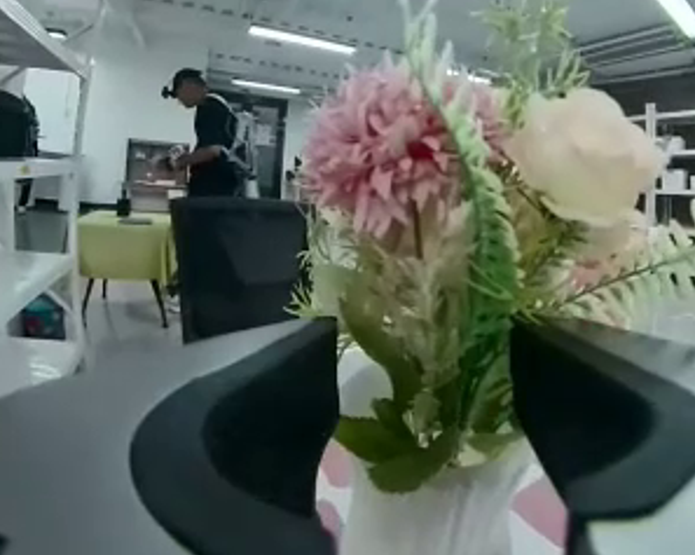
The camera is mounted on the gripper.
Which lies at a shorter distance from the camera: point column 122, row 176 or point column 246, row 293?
point column 246, row 293
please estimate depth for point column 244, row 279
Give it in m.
1.29 meters
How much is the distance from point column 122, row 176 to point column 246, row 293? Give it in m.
4.32 meters
